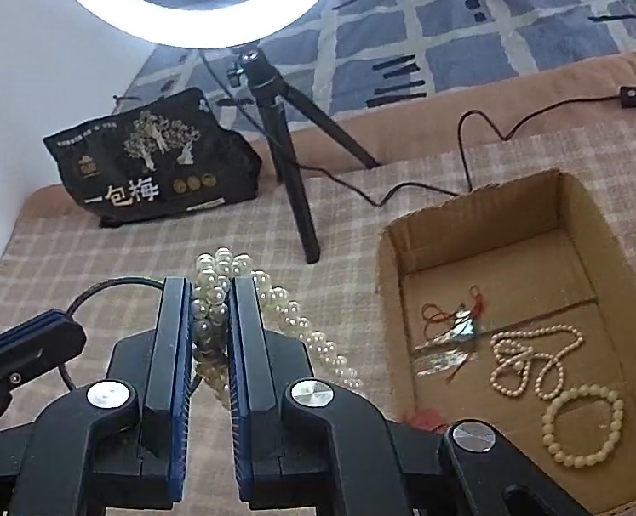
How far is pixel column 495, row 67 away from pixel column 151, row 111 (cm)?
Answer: about 42.9 cm
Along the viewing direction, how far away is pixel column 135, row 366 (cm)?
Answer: about 9.2 cm
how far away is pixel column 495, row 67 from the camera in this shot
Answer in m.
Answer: about 0.616 m
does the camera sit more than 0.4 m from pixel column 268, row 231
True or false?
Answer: true
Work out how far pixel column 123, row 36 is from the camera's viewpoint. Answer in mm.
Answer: about 988 mm
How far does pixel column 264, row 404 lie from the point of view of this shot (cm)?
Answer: about 8.6 cm
